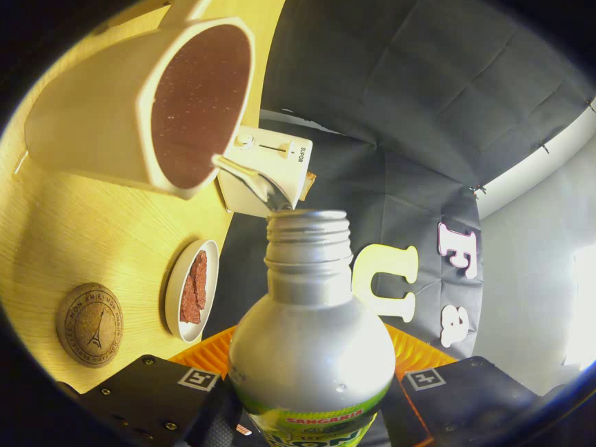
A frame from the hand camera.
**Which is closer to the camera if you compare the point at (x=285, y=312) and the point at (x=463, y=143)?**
Between the point at (x=285, y=312) and the point at (x=463, y=143), the one that comes first in depth is the point at (x=285, y=312).

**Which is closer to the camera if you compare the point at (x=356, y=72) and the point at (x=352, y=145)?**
Between the point at (x=356, y=72) and the point at (x=352, y=145), the one that comes first in depth is the point at (x=356, y=72).

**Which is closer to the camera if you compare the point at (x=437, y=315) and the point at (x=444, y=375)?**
Between the point at (x=437, y=315) and the point at (x=444, y=375), the one that comes first in depth is the point at (x=444, y=375).

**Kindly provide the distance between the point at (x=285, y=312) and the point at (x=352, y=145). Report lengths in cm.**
From the point at (x=285, y=312) to the point at (x=352, y=145) it is 100.6 cm.

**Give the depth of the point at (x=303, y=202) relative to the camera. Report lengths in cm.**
Seen from the camera, the point at (x=303, y=202) lies at a depth of 76.5 cm.

